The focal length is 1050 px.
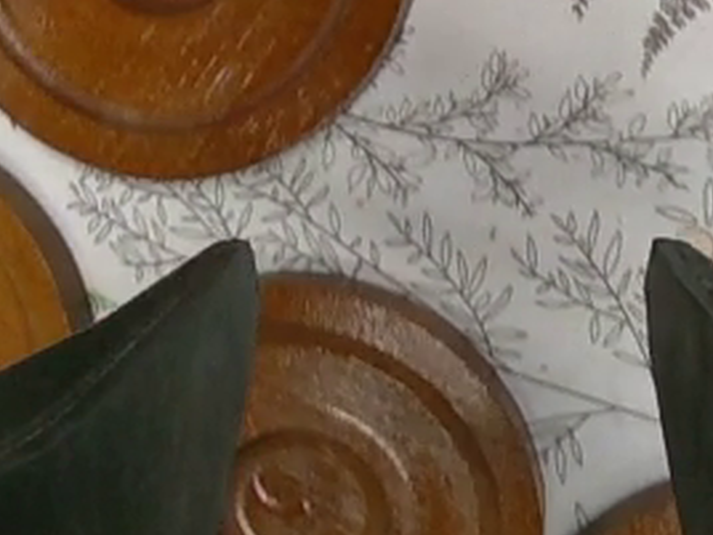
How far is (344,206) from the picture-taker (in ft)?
0.763

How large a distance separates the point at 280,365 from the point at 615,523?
80 mm

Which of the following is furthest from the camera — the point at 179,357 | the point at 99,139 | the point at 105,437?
the point at 99,139

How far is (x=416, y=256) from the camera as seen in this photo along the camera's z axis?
232mm

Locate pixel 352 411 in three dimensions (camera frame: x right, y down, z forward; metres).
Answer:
(0.000, 0.031, 0.236)

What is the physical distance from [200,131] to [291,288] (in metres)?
0.039

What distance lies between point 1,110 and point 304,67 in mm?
75

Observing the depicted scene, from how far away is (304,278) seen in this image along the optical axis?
0.763ft

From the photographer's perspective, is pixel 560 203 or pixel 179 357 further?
pixel 560 203

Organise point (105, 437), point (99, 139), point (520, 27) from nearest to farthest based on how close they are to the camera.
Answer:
point (105, 437)
point (520, 27)
point (99, 139)

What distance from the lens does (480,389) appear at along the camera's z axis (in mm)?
226

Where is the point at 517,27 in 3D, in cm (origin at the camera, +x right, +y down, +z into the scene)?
(3.4, -5.0, 21.4)

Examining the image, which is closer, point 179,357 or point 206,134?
point 179,357

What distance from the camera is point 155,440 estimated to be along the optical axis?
0.349 feet

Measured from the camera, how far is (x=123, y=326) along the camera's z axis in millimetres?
112

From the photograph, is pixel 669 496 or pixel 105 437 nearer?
pixel 105 437

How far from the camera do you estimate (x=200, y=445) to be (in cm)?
12.4

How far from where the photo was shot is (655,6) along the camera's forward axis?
0.206 metres

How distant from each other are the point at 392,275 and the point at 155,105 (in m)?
0.064

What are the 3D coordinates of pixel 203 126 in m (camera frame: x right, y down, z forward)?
(-0.033, -0.031, 0.228)

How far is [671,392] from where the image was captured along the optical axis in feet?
0.427

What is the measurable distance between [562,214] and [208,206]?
7.9cm

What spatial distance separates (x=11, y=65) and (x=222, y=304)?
0.127 m
